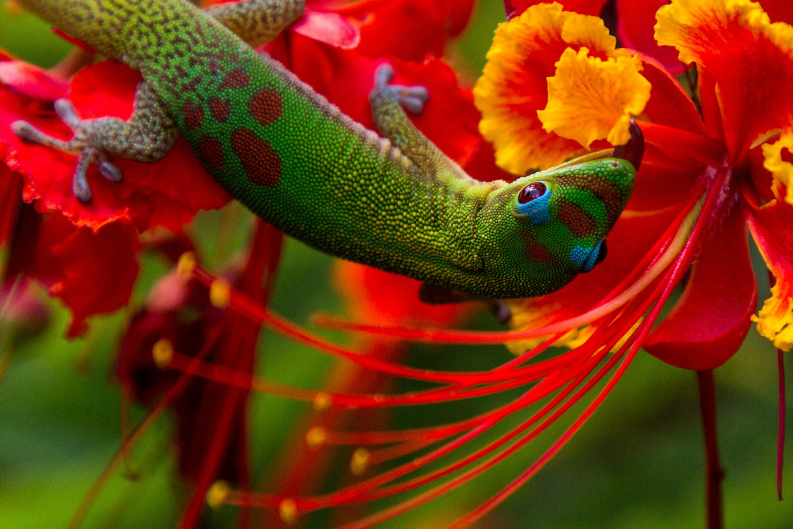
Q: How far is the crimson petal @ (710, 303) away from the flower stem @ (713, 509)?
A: roughly 2.2 centimetres
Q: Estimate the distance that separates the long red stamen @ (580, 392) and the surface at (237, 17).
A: roughly 5.5 centimetres
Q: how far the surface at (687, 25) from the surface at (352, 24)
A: roughly 4.1 centimetres
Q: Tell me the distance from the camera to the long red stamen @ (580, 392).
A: roughly 15.5 centimetres
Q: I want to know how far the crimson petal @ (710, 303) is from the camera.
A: roughly 15.1 centimetres
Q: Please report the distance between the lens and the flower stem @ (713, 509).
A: roughly 15.6 centimetres
